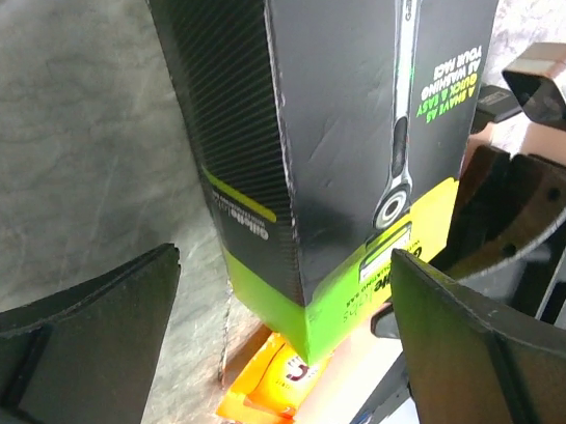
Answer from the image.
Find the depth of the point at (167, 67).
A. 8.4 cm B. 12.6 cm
B.
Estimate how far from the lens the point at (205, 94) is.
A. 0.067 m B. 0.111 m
B.
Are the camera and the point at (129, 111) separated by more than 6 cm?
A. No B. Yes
B.
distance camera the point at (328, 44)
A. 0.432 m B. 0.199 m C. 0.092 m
C.
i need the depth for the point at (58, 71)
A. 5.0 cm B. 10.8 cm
B.
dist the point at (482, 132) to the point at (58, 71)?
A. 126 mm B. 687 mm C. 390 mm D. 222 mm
D.
